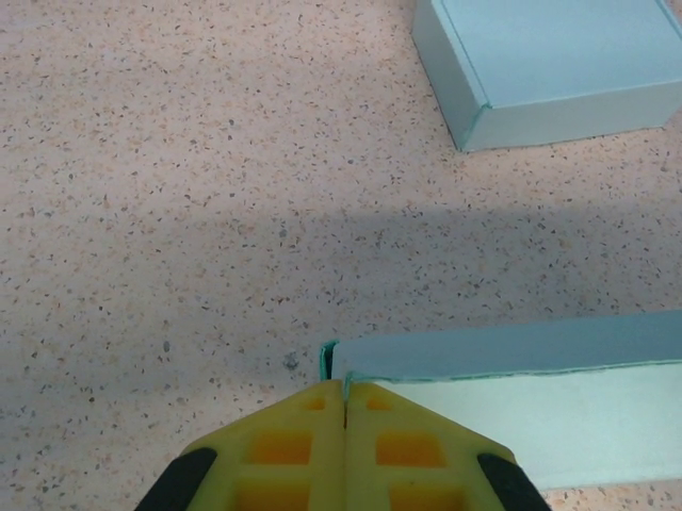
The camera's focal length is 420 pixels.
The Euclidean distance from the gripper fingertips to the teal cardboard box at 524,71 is 23 centimeters.
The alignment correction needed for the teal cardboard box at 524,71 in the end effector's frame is 10 centimeters to the right and 6 centimeters up.
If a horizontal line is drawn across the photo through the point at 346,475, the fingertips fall above it.
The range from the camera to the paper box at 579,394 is 11 centimeters.
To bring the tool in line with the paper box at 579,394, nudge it right.
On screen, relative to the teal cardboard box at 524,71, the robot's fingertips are lower.
